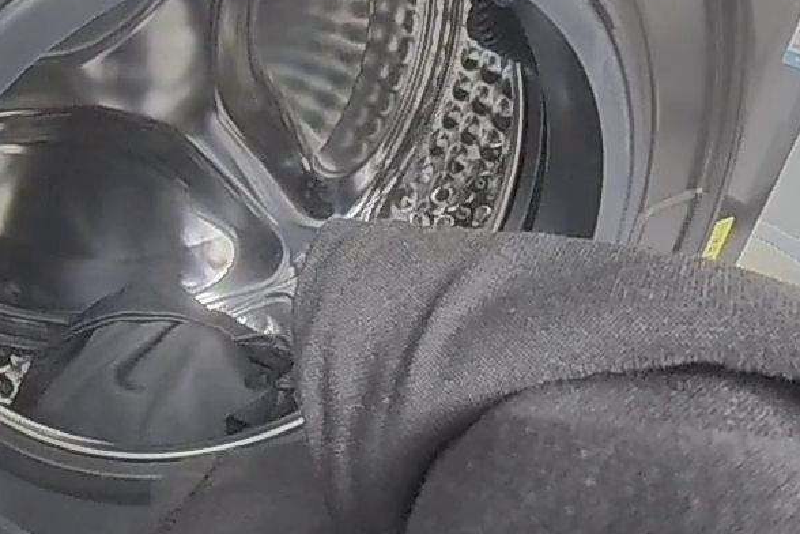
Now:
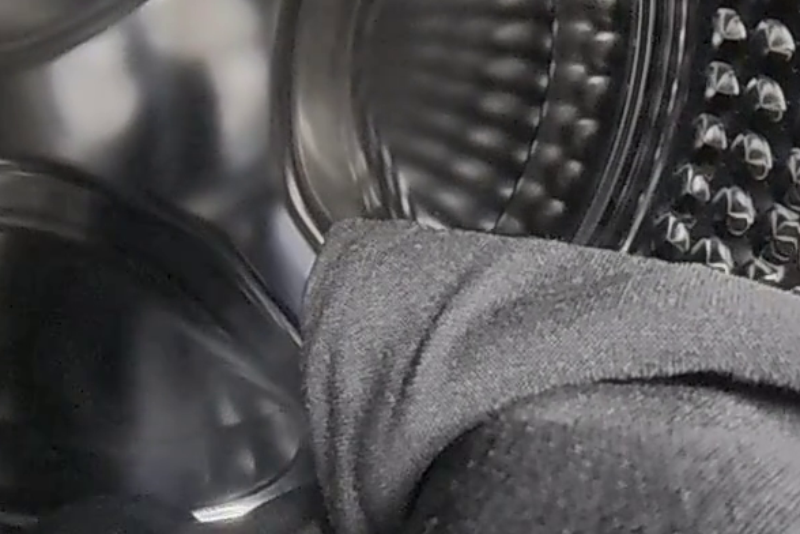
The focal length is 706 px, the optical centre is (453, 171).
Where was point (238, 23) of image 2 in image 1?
[183, 12]
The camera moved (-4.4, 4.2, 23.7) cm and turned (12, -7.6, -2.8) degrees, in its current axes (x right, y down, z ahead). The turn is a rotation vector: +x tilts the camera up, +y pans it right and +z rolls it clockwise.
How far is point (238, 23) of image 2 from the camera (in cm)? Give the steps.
Same point in image 1: (183, 12)
Lens distortion: too large to triangulate
Depth by eye ≈ 24.4 cm
